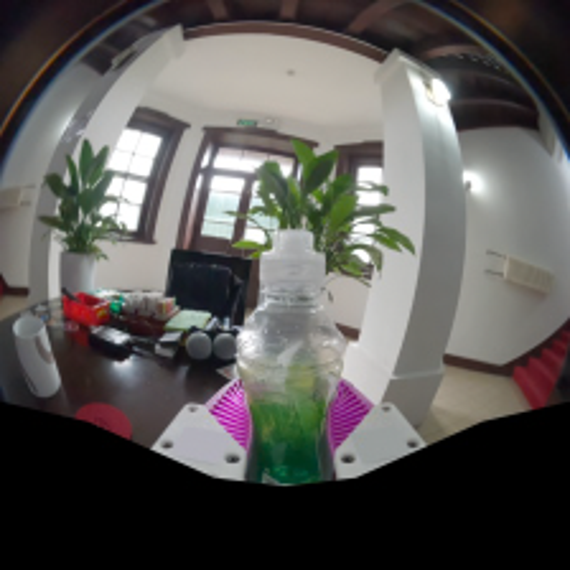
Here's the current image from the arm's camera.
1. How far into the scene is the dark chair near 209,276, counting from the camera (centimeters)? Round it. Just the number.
93
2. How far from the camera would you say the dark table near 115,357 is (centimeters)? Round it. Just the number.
31
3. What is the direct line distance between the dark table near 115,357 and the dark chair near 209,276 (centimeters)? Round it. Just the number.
65
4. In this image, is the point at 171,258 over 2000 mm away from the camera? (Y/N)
N
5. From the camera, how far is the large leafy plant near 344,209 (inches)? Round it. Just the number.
18
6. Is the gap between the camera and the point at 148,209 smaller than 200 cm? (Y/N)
N
